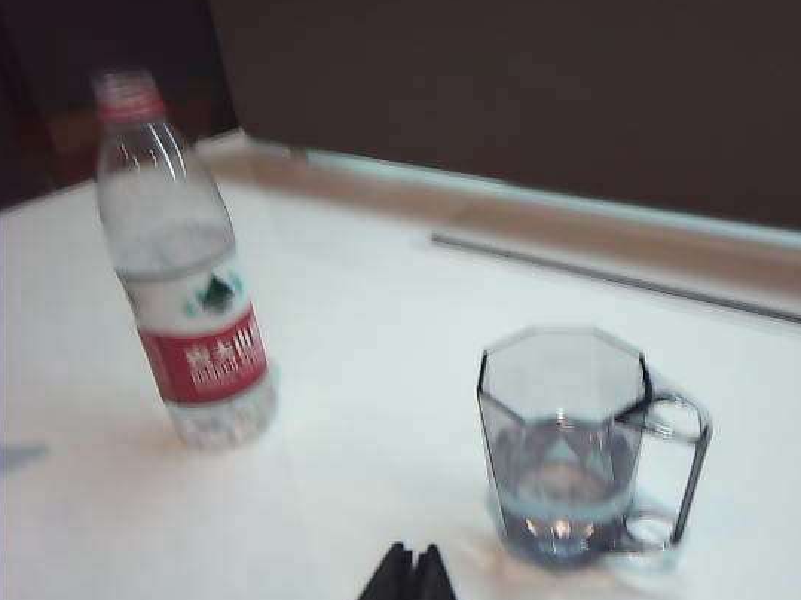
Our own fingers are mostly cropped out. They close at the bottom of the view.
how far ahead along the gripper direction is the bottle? Approx. 26.2 cm.
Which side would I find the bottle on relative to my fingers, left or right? Left, judging by the image.
